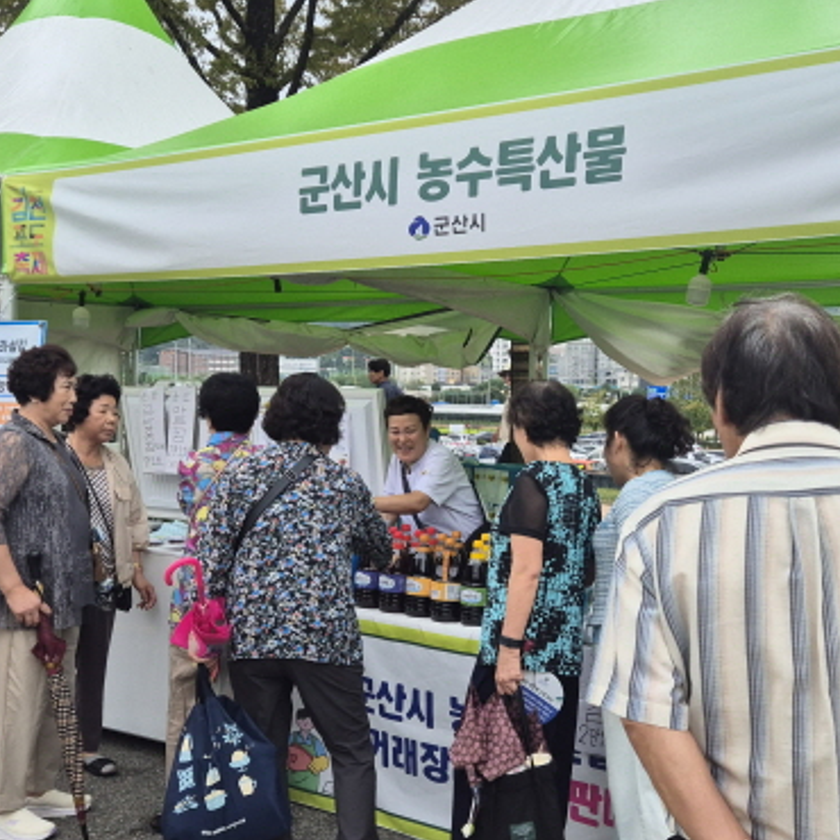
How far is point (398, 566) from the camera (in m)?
3.506
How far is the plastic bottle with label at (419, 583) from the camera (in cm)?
346.5
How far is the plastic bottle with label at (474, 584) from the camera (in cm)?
333.8
